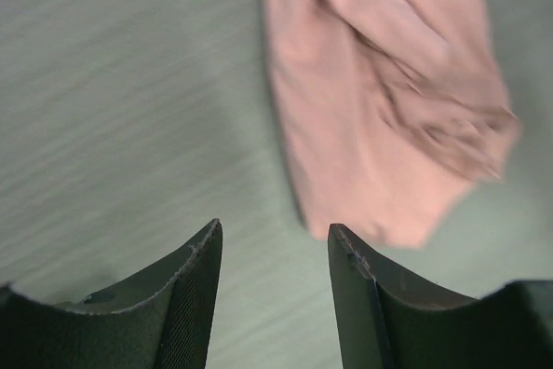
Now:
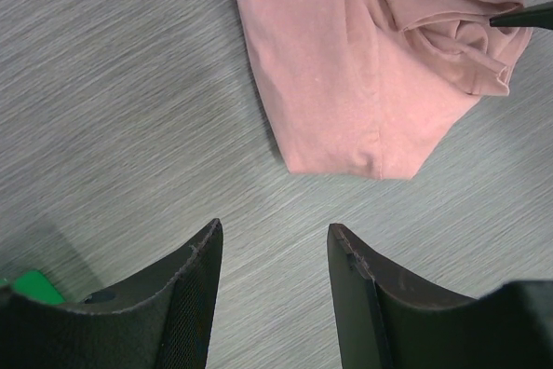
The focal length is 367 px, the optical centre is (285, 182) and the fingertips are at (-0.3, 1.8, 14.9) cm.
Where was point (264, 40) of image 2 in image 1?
[296, 132]
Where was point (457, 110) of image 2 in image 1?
[455, 192]
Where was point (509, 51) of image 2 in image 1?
[500, 144]
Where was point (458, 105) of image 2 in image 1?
[455, 188]
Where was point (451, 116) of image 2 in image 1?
[449, 196]
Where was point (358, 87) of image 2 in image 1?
[371, 171]
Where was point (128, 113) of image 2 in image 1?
[179, 183]
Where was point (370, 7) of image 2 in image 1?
[380, 107]
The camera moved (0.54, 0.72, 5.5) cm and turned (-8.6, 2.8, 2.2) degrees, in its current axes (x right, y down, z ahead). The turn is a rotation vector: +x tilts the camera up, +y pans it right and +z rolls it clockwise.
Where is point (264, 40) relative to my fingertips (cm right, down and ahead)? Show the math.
In image 1: (296, 132)
Lens distortion: small
Corrected for the turn = (296, 132) rotated by (8.6, -2.8, -2.2) degrees = (275, 74)
Disparity in y = 74 - 40 = 34 px
Pixels from centre = 74 - 182 = -108 px
Depth = (focal length * move down - pixels from centre * move ahead) / disparity = (367 * 0.72 - (-108) * 5.5) / 34 = (264.24 - (-594)) / 34 = 858.24 / 34 = 25.2 cm
Right of the camera = (x - centre x) * depth / focal length = (264 - 285) * 25.2 / 367 = -1.4 cm
Down from the camera = (y - centre y) * depth / focal length = (40 - 182) * 25.2 / 367 = -9.8 cm
Offset = (right, down, depth) - fingertips = (-1.4, -9.8, 25.2) - (-0.3, 1.8, 14.9) = (-1.1, -11.6, 10.3) cm
Between the fingers? no
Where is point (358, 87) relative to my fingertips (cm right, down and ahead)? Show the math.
In image 1: (371, 171)
Lens distortion: small
Corrected for the turn = (371, 171) rotated by (8.6, -2.8, -2.2) degrees = (352, 113)
Disparity in y = 113 - 87 = 26 px
Pixels from centre = 113 - 182 = -69 px
Depth = (focal length * move down - pixels from centre * move ahead) / disparity = (367 * 0.72 - (-69) * 5.5) / 26 = (264.24 - (-379.5)) / 26 = 643.74 / 26 = 24.8 cm
Right of the camera = (x - centre x) * depth / focal length = (358 - 285) * 24.8 / 367 = 4.9 cm
Down from the camera = (y - centre y) * depth / focal length = (87 - 182) * 24.8 / 367 = -6.4 cm
Offset = (right, down, depth) - fingertips = (4.9, -6.4, 24.8) - (-0.3, 1.8, 14.9) = (5.2, -8.2, 9.9) cm
Between the fingers? no
